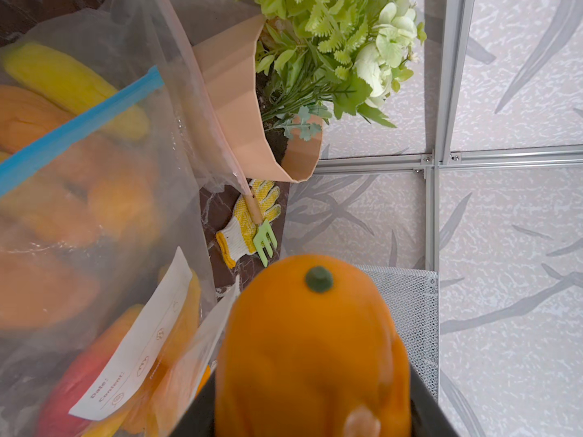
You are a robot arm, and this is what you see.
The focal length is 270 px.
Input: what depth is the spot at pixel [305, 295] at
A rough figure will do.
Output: 7 cm.
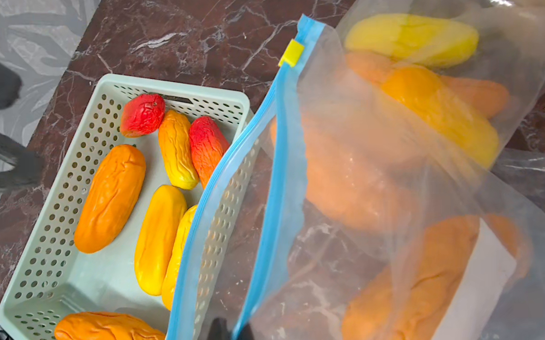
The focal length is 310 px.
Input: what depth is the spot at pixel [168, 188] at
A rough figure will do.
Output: 38 cm.
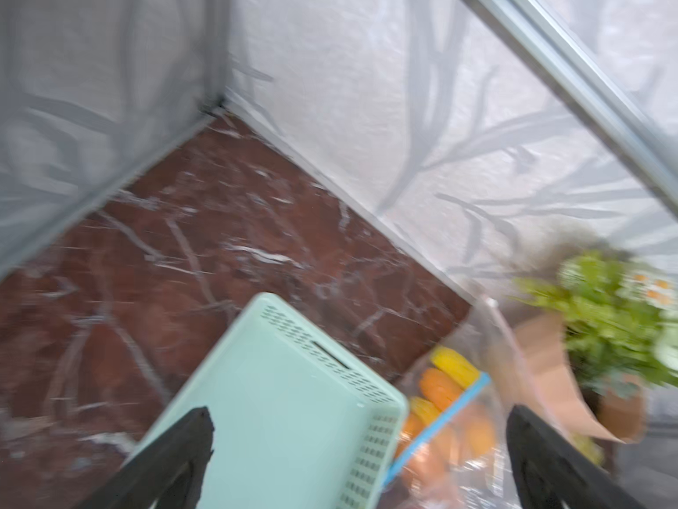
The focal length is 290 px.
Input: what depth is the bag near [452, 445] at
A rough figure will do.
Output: 44 cm.
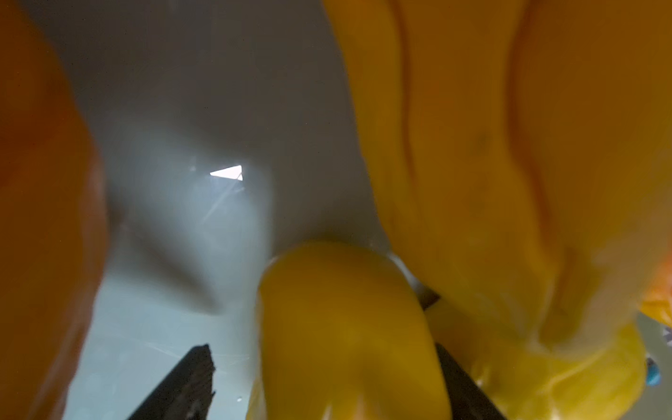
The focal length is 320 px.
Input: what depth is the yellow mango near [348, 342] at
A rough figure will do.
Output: 7 cm.
